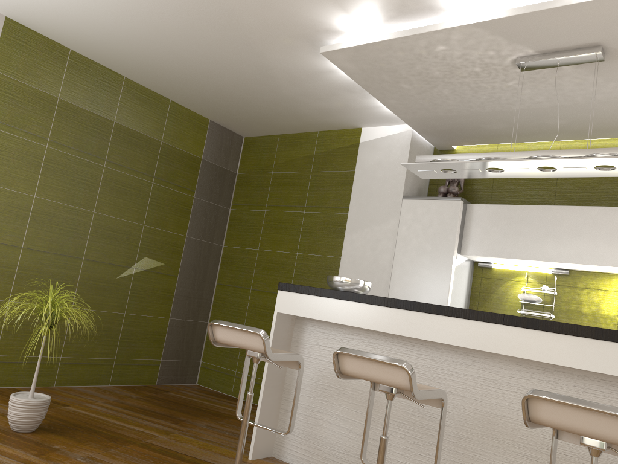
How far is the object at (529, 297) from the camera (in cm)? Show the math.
Edges: (517, 296), (541, 298)
Physical span: about 19.1 cm
Span in pixels = sqrt((541 - 517)^2 + (298 - 296)^2) = 24 px
Focal length: about 540 px
Depth = focal length * physical span / span in pixels = 540 * 19.1 / 24 = 429.8 cm
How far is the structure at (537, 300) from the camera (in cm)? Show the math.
Edges: (527, 273), (527, 315)
Physical span: about 33.4 cm
Span in pixels = 315 - 273 = 42 px
Depth = focal length * physical span / span in pixels = 540 * 33.4 / 42 = 429.4 cm
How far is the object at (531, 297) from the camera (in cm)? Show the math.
Edges: (517, 296), (541, 299)
Physical span: about 19.3 cm
Span in pixels = sqrt((541 - 517)^2 + (299 - 296)^2) = 24 px
Depth = focal length * physical span / span in pixels = 540 * 19.3 / 24 = 434.2 cm
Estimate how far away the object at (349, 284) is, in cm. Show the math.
Edges: (327, 281), (370, 288)
Physical span: about 29.9 cm
Span in pixels = sqrt((370 - 327)^2 + (288 - 281)^2) = 44 px
Depth = focal length * physical span / span in pixels = 540 * 29.9 / 44 = 367.0 cm
